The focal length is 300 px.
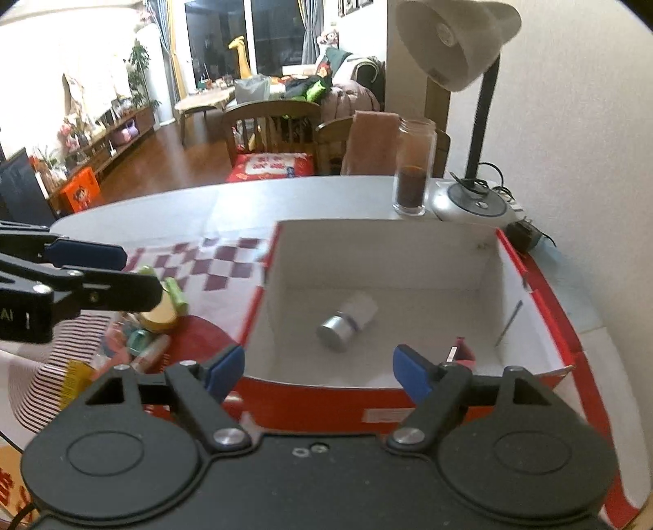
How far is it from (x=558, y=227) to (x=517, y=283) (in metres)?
0.39

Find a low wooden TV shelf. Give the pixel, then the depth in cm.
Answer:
[109, 135], 268.2 cm

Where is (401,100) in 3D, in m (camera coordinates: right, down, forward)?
(0.549, -1.212, 1.773)

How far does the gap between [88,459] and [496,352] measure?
386 millimetres

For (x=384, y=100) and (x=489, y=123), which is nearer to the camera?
(x=489, y=123)

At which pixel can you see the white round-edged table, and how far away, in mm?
(171, 212), 588 mm

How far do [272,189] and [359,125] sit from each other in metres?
0.47

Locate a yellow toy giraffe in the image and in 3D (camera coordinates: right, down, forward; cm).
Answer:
(241, 55), at (-117.5, -329.8, 350.6)

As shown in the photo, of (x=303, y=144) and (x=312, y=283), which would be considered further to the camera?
(x=303, y=144)

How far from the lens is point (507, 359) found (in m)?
0.29

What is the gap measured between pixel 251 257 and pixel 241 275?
4.1cm

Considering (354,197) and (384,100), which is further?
(384,100)

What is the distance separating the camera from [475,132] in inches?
18.58

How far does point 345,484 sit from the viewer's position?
0.04 meters

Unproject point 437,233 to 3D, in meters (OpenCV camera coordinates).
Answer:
(0.142, -0.055, 0.351)

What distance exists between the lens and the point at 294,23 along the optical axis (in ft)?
10.72

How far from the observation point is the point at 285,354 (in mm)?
337

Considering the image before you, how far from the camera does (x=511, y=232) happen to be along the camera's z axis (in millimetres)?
446

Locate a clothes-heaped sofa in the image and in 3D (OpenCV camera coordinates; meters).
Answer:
(347,87), at (0.169, -1.206, 1.651)

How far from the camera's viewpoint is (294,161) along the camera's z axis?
1177 mm

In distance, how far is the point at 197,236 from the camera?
1.707ft
